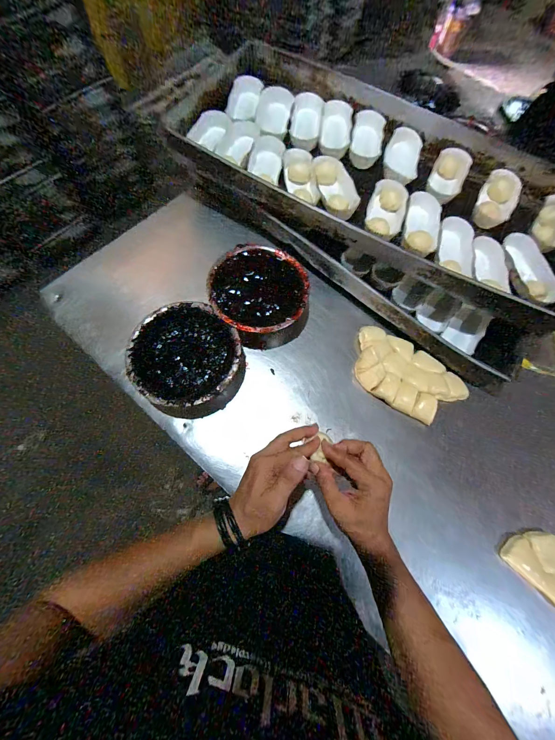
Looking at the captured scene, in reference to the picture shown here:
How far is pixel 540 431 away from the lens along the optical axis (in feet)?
1.73

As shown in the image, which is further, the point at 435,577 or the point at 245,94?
the point at 245,94

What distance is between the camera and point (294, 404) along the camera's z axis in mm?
519

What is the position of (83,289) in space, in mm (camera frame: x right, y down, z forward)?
(-393, -164, 576)

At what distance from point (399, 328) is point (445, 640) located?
456 mm

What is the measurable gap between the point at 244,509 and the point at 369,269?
503 millimetres

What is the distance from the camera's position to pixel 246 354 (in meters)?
0.54

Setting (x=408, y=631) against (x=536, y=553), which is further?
(x=536, y=553)

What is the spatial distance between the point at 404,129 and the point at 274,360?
593 millimetres

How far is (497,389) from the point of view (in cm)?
53.6

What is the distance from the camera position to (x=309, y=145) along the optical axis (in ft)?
2.03

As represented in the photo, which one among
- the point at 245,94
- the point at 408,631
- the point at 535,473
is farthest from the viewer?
the point at 245,94

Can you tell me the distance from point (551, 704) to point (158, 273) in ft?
3.27

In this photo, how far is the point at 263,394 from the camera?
0.53 metres

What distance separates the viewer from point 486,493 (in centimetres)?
49.2

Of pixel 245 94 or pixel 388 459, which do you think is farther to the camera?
pixel 245 94

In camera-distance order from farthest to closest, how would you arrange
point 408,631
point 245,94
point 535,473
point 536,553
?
point 245,94 → point 535,473 → point 536,553 → point 408,631

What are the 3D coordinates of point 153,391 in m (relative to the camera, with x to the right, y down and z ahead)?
(-0.199, 0.034, 0.457)

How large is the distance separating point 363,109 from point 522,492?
838 millimetres

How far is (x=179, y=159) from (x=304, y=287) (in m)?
0.38

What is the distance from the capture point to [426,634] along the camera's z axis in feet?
0.97

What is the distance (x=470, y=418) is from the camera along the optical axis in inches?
20.99

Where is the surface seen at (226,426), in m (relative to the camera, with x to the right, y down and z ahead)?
(-0.090, 0.101, 0.506)
